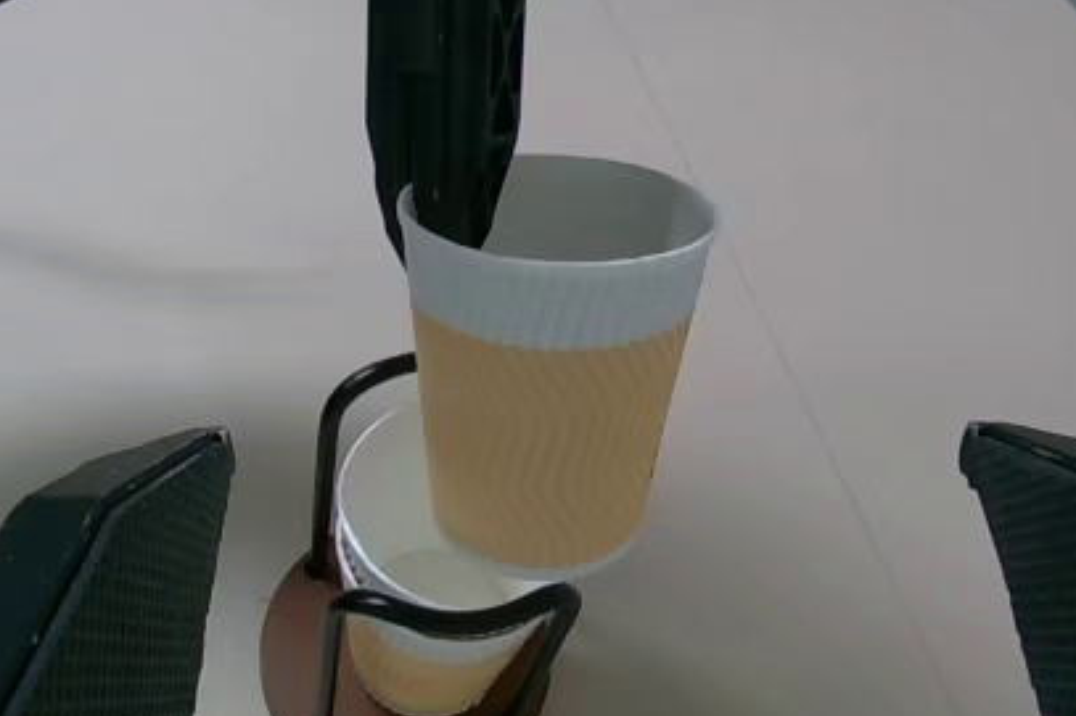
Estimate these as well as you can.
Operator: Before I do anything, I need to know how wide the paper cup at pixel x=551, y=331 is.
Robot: 60 mm
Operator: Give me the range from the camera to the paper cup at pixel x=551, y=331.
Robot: 218 mm
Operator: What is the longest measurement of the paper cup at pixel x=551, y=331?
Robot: 105 mm
